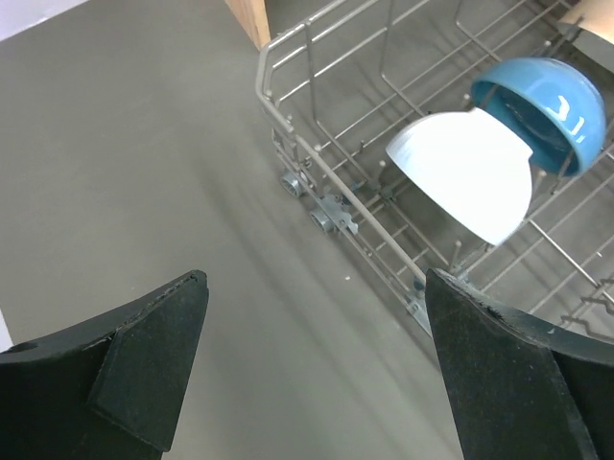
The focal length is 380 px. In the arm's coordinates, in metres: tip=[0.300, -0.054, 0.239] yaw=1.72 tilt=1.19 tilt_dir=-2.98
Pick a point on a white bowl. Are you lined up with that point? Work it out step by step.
White bowl: at (467, 172)
Spot straight below the gripper: (328, 321)
Gap right in the image ≈ 0.103 m
Gap up in the image ≈ 0.094 m
Image right, in the arm's axes = (cos(yaw), sin(yaw)) = (cos(1.72), sin(1.72)) = (-0.149, 0.989)
Image up, in the arm's axes = (-sin(yaw), cos(yaw)) = (-0.989, -0.149)
Move = gap right × image right + gap up × image up = 0.103 × (-0.149, 0.989) + 0.094 × (-0.989, -0.149) = (-0.108, 0.088) m
Goal = tip + move = (0.300, -0.054) + (-0.108, 0.088) = (0.192, 0.034) m
Distance to move = √((-0.108)² + 0.088²) = 0.139 m
Lined up (within 0.02 m)? 0.139 ≥ 0.02, so no
